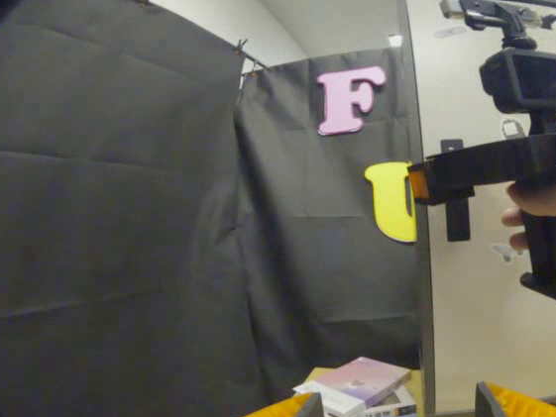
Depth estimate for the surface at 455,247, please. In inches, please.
about 14.5 inches

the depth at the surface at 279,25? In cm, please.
about 236.1 centimetres

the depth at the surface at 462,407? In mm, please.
about 351 millimetres

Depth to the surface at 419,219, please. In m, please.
about 0.391 metres

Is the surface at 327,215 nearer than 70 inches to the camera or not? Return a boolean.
true

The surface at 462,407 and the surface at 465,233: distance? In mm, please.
about 336 millimetres

